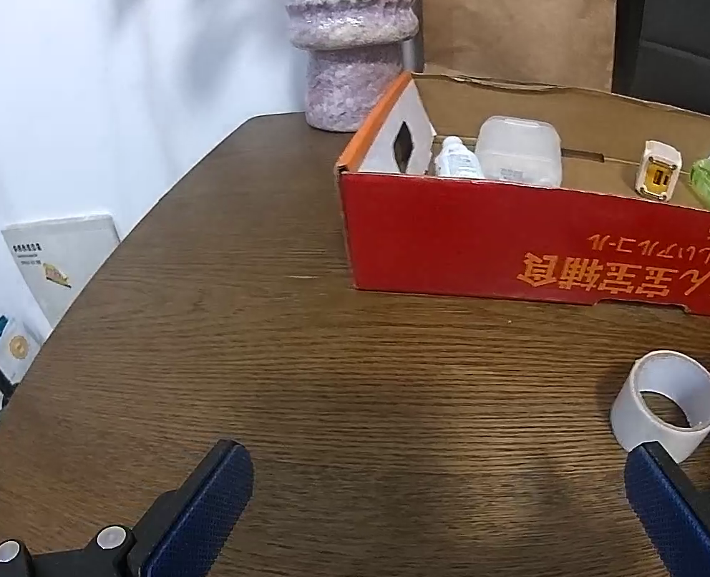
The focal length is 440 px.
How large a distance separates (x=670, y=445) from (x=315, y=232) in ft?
0.78

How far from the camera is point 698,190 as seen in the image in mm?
298

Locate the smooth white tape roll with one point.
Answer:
[666, 408]

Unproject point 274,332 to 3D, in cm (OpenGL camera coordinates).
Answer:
(-4.1, -2.2, -22.1)

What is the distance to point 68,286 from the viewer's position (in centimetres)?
85.1

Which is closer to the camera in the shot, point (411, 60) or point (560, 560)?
point (560, 560)

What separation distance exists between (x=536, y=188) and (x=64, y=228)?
881 mm

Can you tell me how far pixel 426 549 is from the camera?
0.13 metres

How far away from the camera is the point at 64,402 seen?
7.74 inches

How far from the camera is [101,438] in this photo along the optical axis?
17.8 centimetres

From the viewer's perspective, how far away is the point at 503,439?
15.9cm

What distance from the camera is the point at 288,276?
10.04 inches

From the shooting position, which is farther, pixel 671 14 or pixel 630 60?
pixel 630 60

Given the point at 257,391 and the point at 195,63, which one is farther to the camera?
the point at 195,63

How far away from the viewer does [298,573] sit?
127 mm

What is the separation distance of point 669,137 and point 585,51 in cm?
12.2

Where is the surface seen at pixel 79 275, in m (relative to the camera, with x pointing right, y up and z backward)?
(-0.602, 0.035, -0.817)

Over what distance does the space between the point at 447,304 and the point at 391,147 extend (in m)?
0.11
